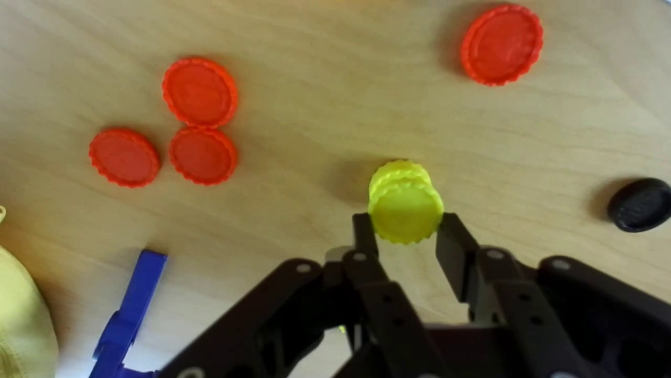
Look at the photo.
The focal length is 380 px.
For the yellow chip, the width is 29 mm.
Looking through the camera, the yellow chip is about 159 mm away.
